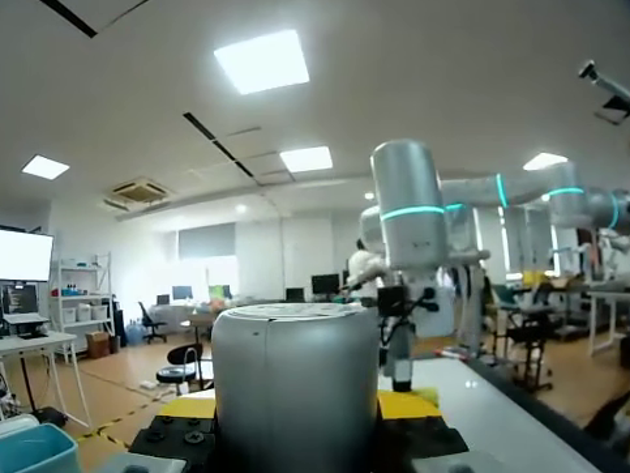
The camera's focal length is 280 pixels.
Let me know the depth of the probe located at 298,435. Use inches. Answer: 2 inches from the camera.
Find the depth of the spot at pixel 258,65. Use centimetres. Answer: The spot at pixel 258,65 sits about 174 centimetres away.
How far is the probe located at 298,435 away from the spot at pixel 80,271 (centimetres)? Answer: My estimate is 524 centimetres.
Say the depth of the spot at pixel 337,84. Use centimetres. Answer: Around 213 centimetres.
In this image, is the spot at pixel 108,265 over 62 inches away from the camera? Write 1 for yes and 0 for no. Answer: 1
